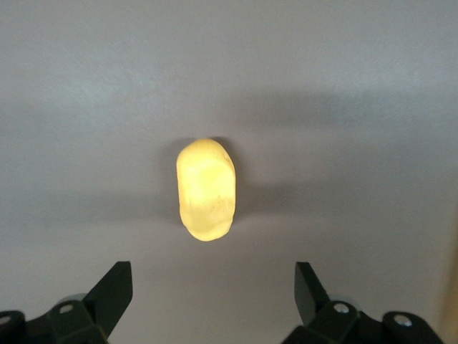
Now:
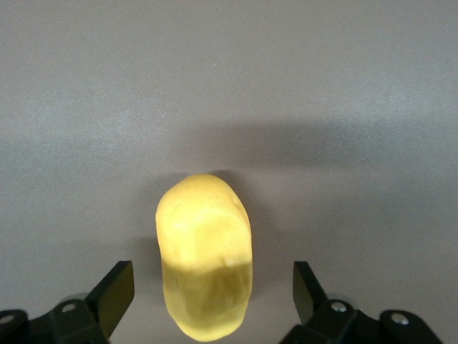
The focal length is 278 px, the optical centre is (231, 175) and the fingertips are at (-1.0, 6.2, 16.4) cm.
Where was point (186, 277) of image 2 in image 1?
[196, 202]
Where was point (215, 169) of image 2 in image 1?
[213, 135]
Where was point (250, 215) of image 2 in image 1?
[236, 166]
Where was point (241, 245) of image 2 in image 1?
[229, 183]
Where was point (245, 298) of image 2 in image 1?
[230, 215]
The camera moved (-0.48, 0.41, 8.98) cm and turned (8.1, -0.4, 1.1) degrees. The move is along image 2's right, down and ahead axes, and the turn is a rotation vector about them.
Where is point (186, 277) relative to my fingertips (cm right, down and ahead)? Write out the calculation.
In image 1: (196, 202)
Lens distortion: small
Corrected for the turn = (196, 202) rotated by (-8.1, 0.4, -1.1) degrees = (198, 243)
Shift in y = 243 - 277 = -34 px
Pixels from centre = 243 - 175 = 68 px
Depth = (focal length * move down - pixels from centre * move ahead) / shift = (278 * 0.41 - 68 * 8.98) / (-34) = (113.98 - 610.64) / (-34) = -496.66 / (-34) = 14.6 cm
Right of the camera = (x - centre x) * depth / focal length = (186 - 231) * 14.6 / 278 = -2.4 cm
Down from the camera = (y - centre y) * depth / focal length = (277 - 175) * 14.6 / 278 = 5.4 cm
Offset = (right, down, depth) - fingertips = (-2.4, 5.4, 14.6) - (-1.0, 6.2, 16.4) = (-1.4, -0.8, -1.8) cm
Between the fingers? maybe
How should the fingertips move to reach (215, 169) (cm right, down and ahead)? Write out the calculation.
In image 1: (213, 135)
Lens distortion: small
Corrected for the turn = (213, 135) rotated by (-8.1, 0.4, -1.1) degrees = (215, 175)
Shift in y = 175 - 169 = 6 px, too small to triangulate
Estimated depth: about 18.0 cm
Right of the camera = (x - centre x) * depth / focal length = (215 - 231) * 18.0 / 278 = -1.0 cm
Down from the camera = (y - centre y) * depth / focal length = (169 - 175) * 18.0 / 278 = -0.4 cm
Offset = (right, down, depth) - fingertips = (-1.0, -0.4, 18.0) - (-1.0, 6.2, 16.4) = (0.0, -6.6, 1.6) cm
Between the fingers? no
